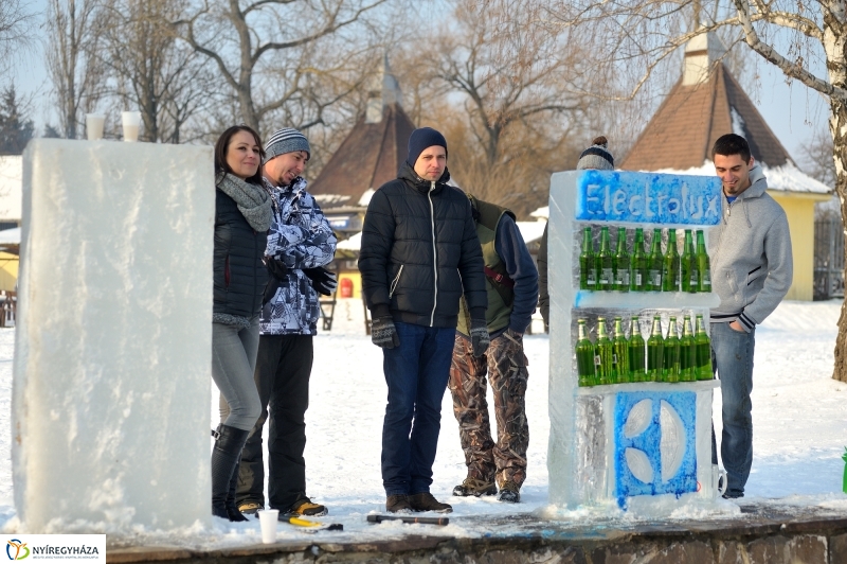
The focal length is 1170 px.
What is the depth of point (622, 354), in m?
6.023
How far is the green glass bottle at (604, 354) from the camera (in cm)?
596.5
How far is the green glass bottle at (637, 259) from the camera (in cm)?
602.7
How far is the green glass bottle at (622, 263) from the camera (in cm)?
596.5
